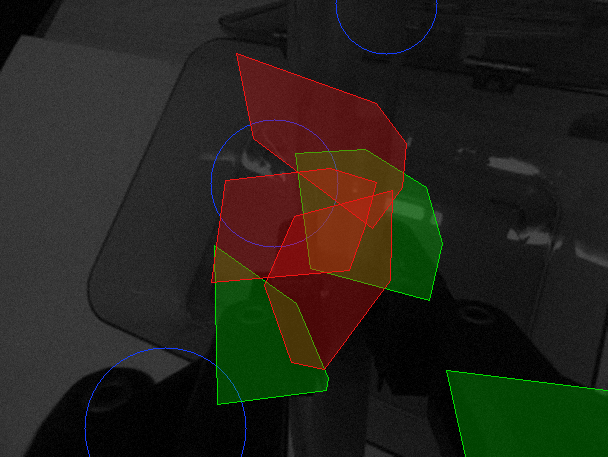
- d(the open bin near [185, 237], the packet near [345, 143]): 22.8 cm
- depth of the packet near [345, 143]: 7.7 cm
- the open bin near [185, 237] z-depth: 28.6 cm
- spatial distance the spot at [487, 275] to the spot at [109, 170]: 31.2 cm
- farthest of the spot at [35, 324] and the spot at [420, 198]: The spot at [35, 324]
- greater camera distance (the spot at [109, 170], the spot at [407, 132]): The spot at [109, 170]
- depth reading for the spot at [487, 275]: 26.2 cm
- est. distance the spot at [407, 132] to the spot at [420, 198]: 5.2 cm
